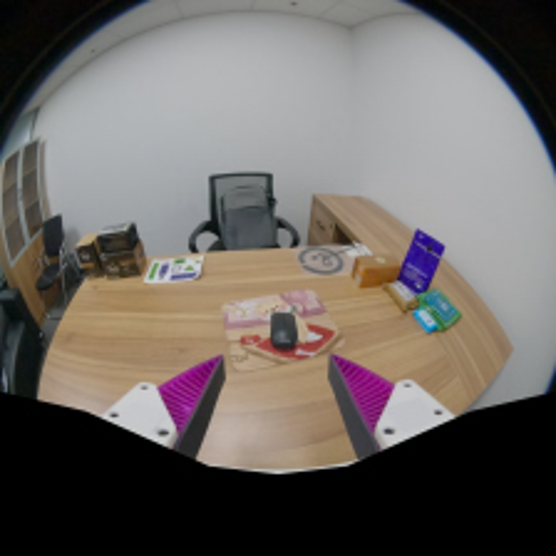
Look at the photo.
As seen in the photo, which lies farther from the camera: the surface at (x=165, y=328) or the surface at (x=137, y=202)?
the surface at (x=137, y=202)

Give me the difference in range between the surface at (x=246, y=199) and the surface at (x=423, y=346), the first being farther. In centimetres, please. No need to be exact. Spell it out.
eighty centimetres

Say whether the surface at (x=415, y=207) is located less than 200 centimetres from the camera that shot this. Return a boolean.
true

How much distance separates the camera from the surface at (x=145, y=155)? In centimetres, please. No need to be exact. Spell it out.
one hundred thirty centimetres

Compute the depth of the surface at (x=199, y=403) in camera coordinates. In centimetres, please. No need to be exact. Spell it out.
nine centimetres

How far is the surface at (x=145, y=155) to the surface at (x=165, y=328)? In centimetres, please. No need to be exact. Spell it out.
one hundred sixty-one centimetres

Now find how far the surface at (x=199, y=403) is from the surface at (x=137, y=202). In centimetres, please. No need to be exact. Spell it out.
one hundred ninety-eight centimetres

